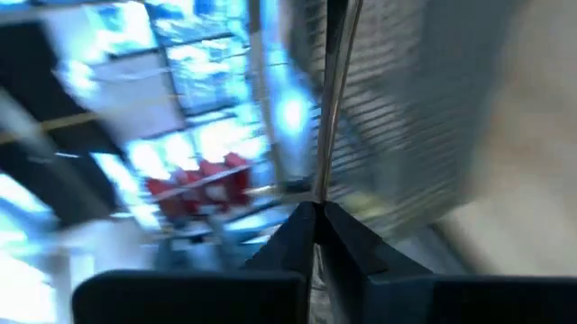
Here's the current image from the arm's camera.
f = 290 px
Comparing the spot at pixel (x=506, y=179) with the spot at pixel (x=413, y=31), the nearer to the camera is the spot at pixel (x=413, y=31).
Comparing the spot at pixel (x=28, y=136) with the spot at pixel (x=361, y=255), the nearer to the camera is the spot at pixel (x=361, y=255).
As far as I can tell, the spot at pixel (x=149, y=165) is 3.41 meters from the camera.
The depth of the spot at pixel (x=15, y=152) is 2.81 meters.
Straight-line distance, the spot at pixel (x=15, y=152) to the spot at pixel (x=361, y=255): 3.85 meters.
The spot at pixel (x=167, y=110) has a depth from the camera of 3.20 meters.
The distance separating the spot at pixel (x=28, y=136) and the spot at pixel (x=149, y=165) is roughly 1.11 meters.
